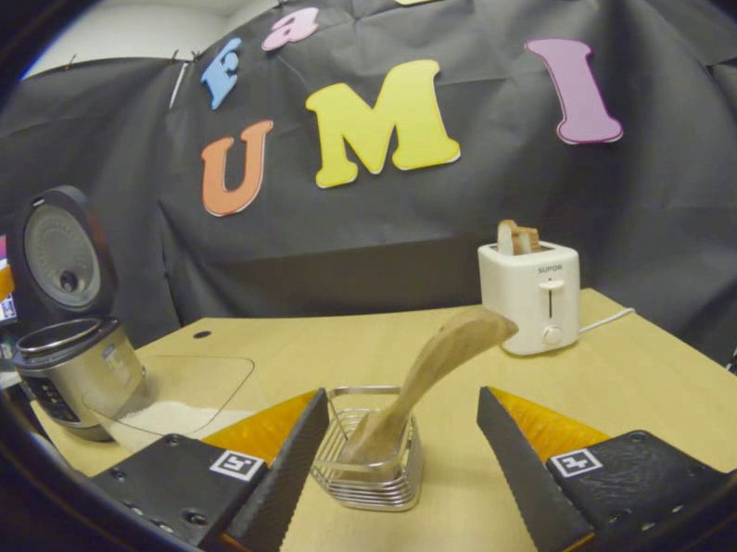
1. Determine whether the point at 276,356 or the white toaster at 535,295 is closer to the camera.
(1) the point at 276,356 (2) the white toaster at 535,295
2
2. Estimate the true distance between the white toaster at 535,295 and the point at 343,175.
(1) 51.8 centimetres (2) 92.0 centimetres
1
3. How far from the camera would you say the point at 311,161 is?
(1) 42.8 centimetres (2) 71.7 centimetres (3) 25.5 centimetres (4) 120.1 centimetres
2
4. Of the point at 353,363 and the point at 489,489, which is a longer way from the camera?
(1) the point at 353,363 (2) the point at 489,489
1
